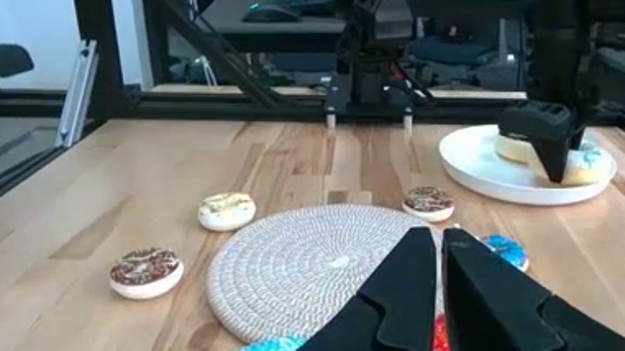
How far back from the lens is the donut at pixel column 146, row 271 in centimetres? Answer: 38.1
Determine the distance from the donut at pixel column 146, row 271 to the cream plate at pixel column 486, row 173. Report lengths in centimetres. Answer: 33.8
Give your best guess for how wide the donut at pixel column 146, row 271 is. Report lengths in centimetres. Answer: 4.9
